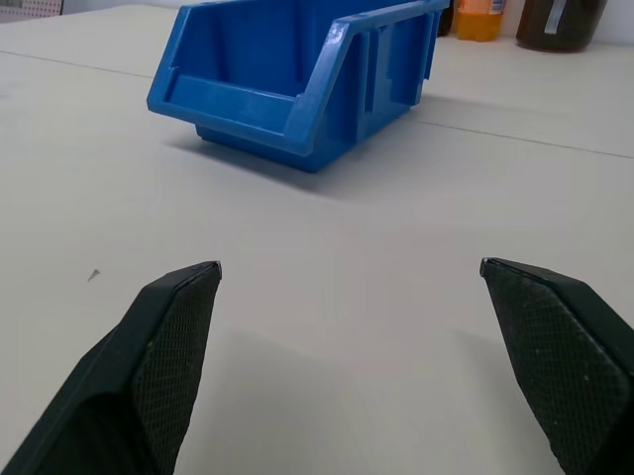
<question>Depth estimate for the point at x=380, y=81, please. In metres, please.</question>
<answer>Close to 0.257 m.</answer>
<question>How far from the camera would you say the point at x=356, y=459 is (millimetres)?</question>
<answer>The point at x=356, y=459 sits about 101 mm away.</answer>
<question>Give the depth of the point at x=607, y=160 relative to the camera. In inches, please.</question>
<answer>Around 9.7 in.</answer>
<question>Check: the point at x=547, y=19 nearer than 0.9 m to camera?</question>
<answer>yes</answer>
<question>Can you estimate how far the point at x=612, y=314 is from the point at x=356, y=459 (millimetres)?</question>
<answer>Approximately 69 mm.</answer>
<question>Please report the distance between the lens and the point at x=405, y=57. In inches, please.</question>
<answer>11.0 in from the camera.</answer>
